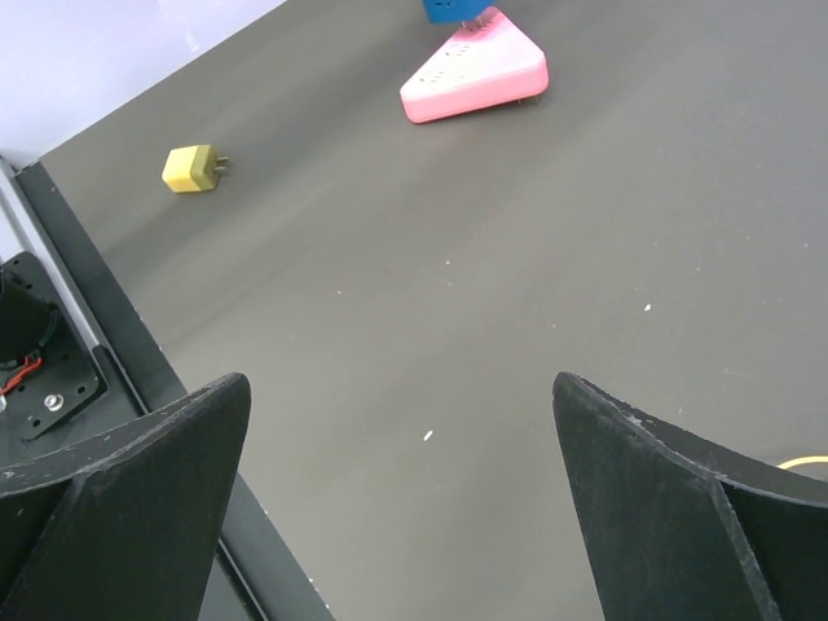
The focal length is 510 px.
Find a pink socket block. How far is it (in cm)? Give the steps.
Pixel: (489, 65)
Opposite edges: (411, 77), (536, 46)
Size in the image = sqrt((536 - 411)^2 + (77 - 46)^2) = 129 px
Real size ≈ 11.7 cm
Distance = focal length * real size / size in the image = 510 * 11.7 / 129 = 46.3 cm
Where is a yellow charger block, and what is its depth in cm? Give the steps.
Pixel: (194, 167)
Opposite edges: (164, 168), (221, 168)
Size in the image = 221 - 164 = 57 px
Real size ≈ 5.2 cm
Distance = focal length * real size / size in the image = 510 * 5.2 / 57 = 46.5 cm
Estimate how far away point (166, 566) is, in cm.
9.8
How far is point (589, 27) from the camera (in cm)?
52.6
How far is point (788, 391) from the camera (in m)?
0.328
